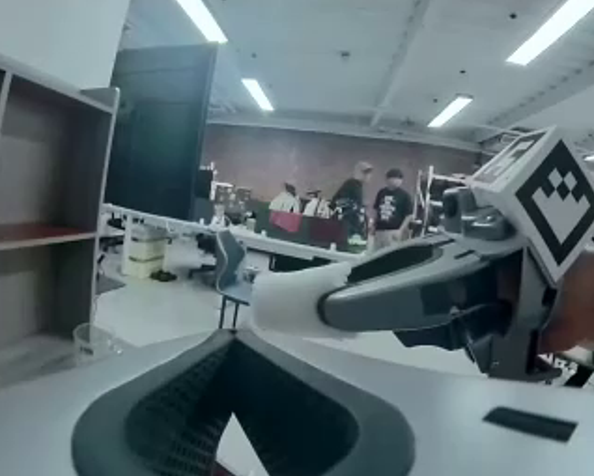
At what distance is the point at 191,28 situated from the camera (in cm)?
244.0

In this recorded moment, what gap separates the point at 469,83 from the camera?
125.94 inches

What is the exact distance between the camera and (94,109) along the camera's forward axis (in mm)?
448

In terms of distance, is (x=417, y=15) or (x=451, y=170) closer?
(x=417, y=15)

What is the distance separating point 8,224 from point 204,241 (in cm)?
319.6

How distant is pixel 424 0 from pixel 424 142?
307.5 cm

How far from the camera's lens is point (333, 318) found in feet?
0.574

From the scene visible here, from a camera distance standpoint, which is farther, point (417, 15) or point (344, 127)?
point (344, 127)

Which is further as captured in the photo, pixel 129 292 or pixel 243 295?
pixel 129 292

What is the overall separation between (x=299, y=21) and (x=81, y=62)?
8.755 ft

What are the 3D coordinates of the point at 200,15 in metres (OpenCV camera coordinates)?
(-0.674, -1.737, 1.678)

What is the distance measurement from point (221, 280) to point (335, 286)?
6.162 ft

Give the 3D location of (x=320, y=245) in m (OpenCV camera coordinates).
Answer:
(0.206, 0.067, 2.527)

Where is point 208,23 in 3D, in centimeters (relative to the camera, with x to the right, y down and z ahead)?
(-64.4, -174.3, 178.4)

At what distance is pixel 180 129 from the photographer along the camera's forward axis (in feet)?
3.120

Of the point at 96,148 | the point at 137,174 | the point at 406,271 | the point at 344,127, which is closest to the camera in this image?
the point at 406,271

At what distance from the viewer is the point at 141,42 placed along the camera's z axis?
2.561 m

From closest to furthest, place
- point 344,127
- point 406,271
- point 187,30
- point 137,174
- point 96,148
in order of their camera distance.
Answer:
point 406,271
point 96,148
point 137,174
point 187,30
point 344,127

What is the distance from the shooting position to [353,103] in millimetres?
4232

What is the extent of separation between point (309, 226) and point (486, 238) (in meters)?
2.343

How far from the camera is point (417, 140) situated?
460.9 centimetres

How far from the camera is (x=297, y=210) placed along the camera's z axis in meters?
2.655

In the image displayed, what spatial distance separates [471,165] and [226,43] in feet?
14.521
